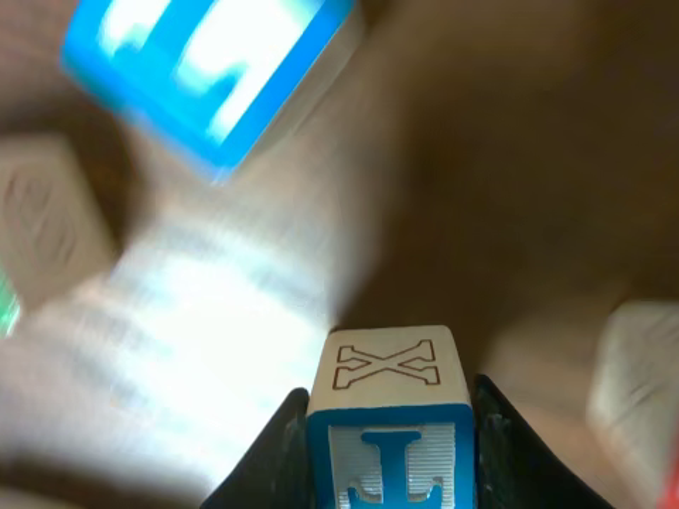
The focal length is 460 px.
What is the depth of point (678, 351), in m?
0.089
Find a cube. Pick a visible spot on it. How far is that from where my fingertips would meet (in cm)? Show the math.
Where the fingertips would meet: at (376, 420), depth ≈ 9.5 cm
Cube: at (389, 412), depth ≈ 7.9 cm
Ahead = object depth − fingertip depth = 7.9 − 9.5 = -1.6 cm
Right of the fingertips ≈ 0.2 cm
Down from the fingertips ≈ -0.7 cm
Total distance = √(ahead² + right² + down²) = √((-1.6)² + 0.2² + (-0.7)²) = 1.8 cm
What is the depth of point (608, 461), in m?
0.117
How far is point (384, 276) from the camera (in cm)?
10.4
